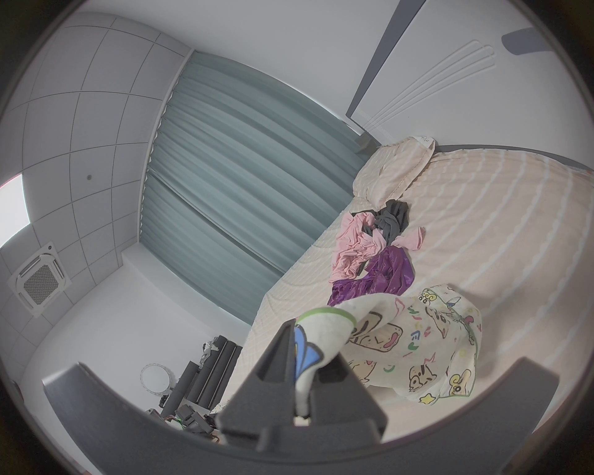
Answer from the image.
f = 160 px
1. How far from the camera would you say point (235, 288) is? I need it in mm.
around 2330 mm
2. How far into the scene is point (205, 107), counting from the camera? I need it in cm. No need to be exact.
around 130 cm
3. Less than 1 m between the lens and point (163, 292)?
nope
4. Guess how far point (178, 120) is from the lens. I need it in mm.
around 1391 mm
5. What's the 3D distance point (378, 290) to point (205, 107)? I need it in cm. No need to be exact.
around 220 cm
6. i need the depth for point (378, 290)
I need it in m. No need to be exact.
around 0.39 m
